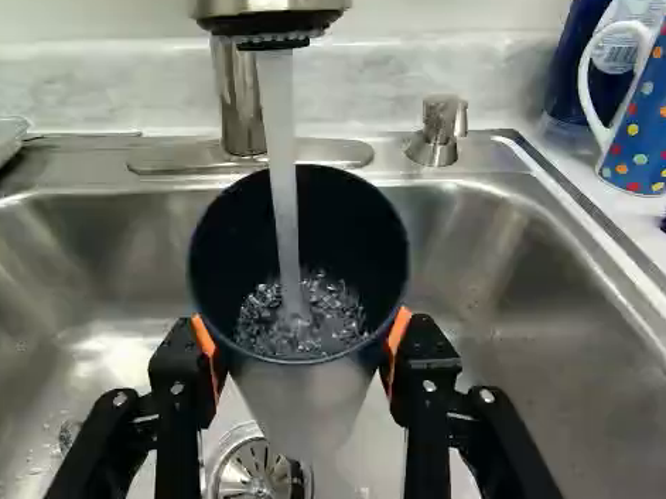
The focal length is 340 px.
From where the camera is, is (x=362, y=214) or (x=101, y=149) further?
(x=101, y=149)

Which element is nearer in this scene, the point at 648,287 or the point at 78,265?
the point at 648,287

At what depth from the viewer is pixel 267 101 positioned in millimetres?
114

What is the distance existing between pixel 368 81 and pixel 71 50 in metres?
0.329

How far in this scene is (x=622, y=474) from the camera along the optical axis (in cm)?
23.4

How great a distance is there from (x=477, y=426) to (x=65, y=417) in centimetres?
42.1

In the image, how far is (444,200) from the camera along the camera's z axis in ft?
1.129

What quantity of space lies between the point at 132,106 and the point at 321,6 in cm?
37.7

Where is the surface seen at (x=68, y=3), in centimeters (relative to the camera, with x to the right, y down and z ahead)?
(-28.0, -26.1, 31.9)

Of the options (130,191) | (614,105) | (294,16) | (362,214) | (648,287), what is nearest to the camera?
(294,16)

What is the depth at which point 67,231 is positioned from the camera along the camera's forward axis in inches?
12.76

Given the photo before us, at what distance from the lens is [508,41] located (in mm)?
385

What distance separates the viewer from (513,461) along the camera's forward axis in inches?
4.06

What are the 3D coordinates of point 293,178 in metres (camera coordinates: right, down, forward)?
(-0.016, -0.028, 0.131)

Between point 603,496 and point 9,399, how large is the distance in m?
0.509

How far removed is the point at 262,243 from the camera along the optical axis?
0.503 ft

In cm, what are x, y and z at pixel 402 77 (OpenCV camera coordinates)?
(7.7, -19.6, 38.8)

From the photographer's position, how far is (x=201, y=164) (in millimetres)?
323

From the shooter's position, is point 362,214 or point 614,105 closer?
point 362,214

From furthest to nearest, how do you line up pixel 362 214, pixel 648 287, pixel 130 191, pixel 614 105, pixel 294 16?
pixel 614 105 > pixel 130 191 > pixel 648 287 > pixel 362 214 > pixel 294 16

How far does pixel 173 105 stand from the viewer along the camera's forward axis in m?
0.378

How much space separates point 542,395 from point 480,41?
360 mm

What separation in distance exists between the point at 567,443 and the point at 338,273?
0.807 ft
